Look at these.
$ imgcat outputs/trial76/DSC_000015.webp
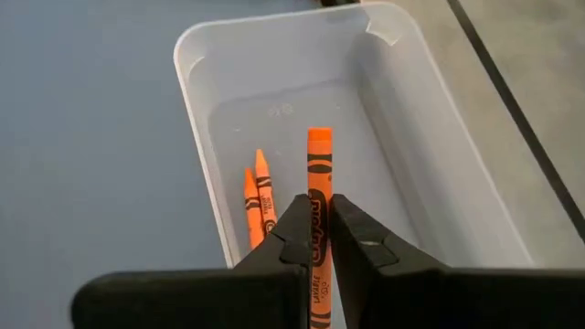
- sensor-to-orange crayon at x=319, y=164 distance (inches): 4
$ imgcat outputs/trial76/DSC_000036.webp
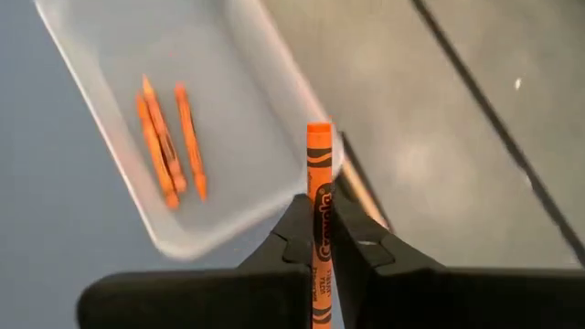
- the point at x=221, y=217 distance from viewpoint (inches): 9
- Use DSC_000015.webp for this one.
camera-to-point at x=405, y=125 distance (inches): 7
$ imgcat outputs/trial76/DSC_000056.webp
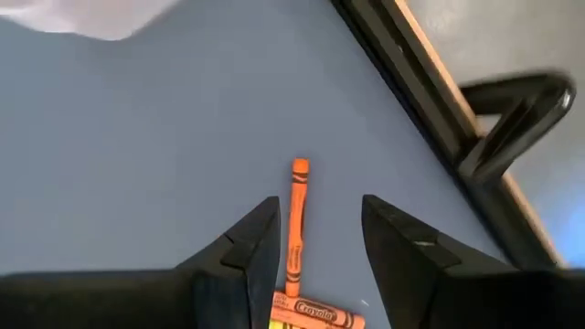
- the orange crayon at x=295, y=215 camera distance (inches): 7
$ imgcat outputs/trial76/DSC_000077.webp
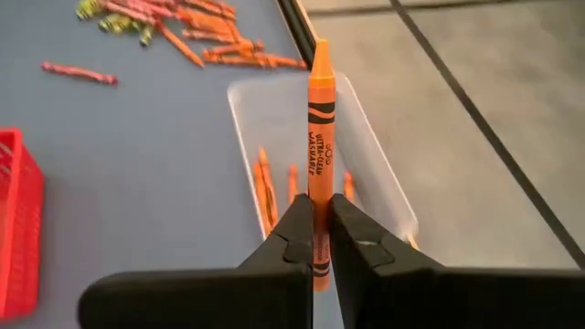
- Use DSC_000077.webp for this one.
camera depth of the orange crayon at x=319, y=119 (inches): 4
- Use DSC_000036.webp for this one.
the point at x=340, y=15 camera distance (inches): 52
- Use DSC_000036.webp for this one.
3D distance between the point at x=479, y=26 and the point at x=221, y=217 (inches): 71
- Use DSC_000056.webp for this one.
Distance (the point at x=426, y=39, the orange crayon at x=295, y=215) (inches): 5
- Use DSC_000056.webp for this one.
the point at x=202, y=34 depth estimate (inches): 6
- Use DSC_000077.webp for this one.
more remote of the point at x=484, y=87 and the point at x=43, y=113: point at x=484, y=87
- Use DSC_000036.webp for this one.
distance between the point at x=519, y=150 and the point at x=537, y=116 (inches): 9
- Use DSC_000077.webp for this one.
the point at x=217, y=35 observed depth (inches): 16
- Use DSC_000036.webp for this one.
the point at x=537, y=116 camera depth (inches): 57
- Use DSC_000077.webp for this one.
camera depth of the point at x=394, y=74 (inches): 64
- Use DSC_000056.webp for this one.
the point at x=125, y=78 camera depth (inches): 6
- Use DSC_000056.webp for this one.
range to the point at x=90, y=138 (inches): 6
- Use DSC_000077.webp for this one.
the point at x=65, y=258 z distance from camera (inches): 10
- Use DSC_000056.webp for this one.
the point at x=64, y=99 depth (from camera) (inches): 6
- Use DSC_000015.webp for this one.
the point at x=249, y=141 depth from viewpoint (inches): 7
